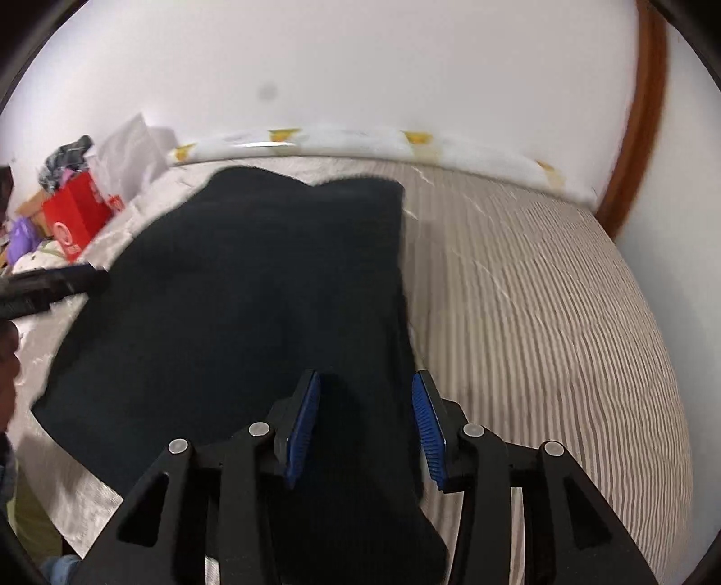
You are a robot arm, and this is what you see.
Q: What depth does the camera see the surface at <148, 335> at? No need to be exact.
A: 16 centimetres
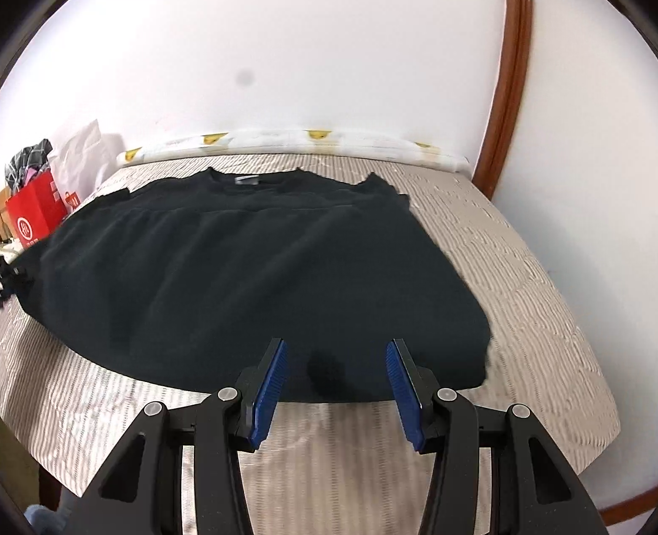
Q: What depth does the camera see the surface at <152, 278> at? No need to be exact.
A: 21 centimetres
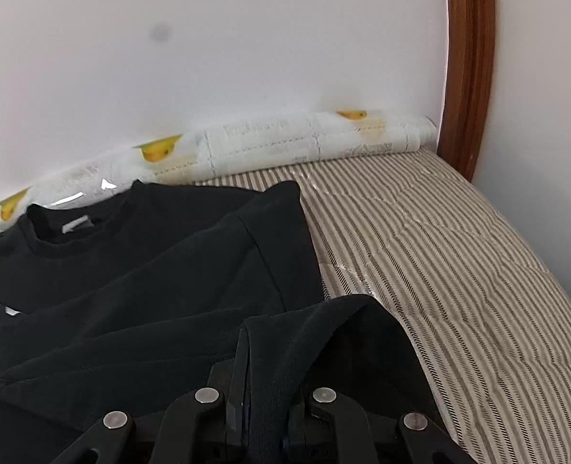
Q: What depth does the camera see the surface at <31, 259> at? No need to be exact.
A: 24 centimetres
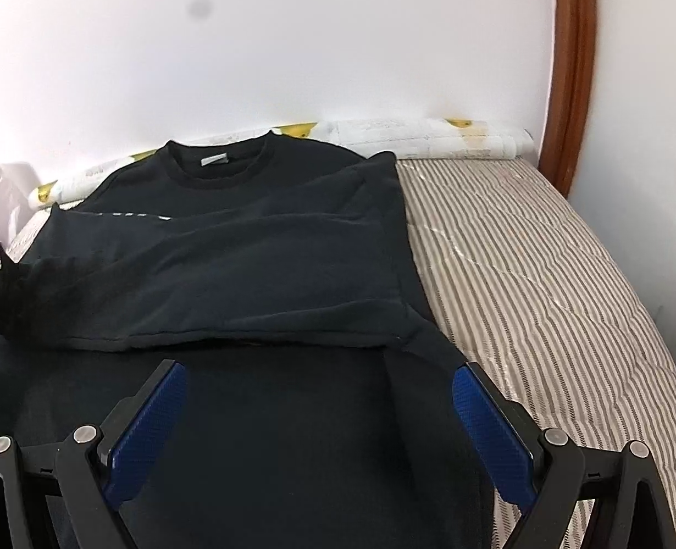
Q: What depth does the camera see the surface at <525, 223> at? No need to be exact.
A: 35 centimetres
